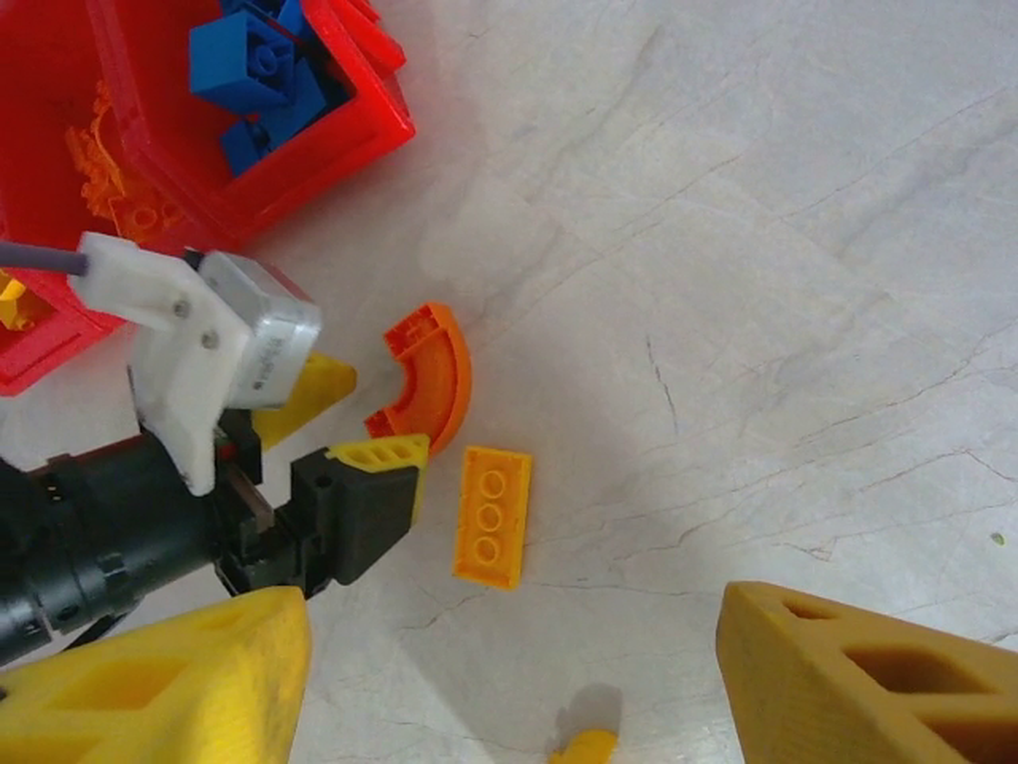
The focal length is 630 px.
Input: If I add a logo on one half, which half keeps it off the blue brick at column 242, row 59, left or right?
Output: right
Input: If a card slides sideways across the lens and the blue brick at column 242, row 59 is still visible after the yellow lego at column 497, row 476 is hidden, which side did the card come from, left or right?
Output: right
